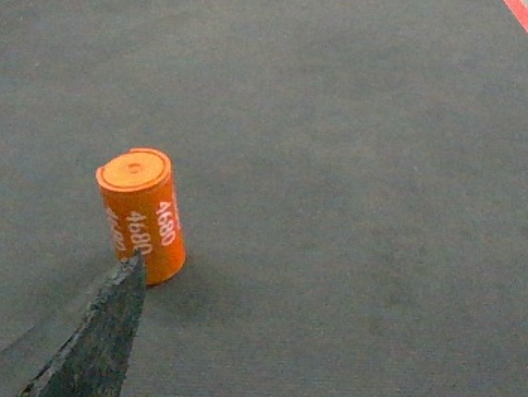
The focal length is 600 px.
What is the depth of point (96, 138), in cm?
55.9
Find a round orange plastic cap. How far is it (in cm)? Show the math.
Location: (142, 168)
Edge pixels: (102, 187), (168, 157)
Apparent size = sqrt((168 - 102)^2 + (187 - 157)^2) = 72 px
Actual size ≈ 4.4 cm
Distance from the camera = focal length * actual size / apparent size = 600 * 4.4 / 72 = 36.7 cm
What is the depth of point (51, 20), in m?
0.837
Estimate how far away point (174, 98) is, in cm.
63.6
